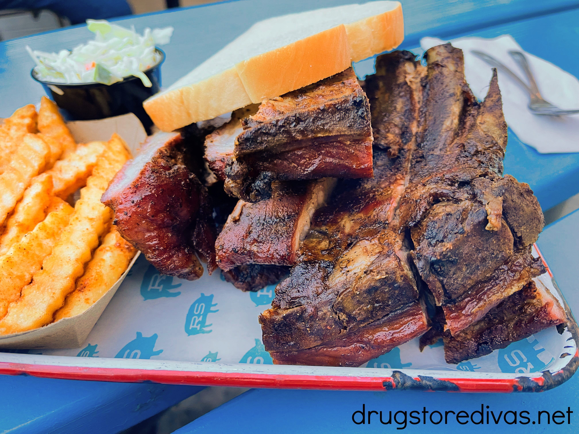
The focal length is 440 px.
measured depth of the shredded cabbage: 25.8 cm
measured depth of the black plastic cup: 24.6 cm
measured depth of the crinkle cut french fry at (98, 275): 18.2 cm
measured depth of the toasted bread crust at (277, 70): 18.6 cm
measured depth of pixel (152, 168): 19.0 cm
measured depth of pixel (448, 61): 21.0 cm
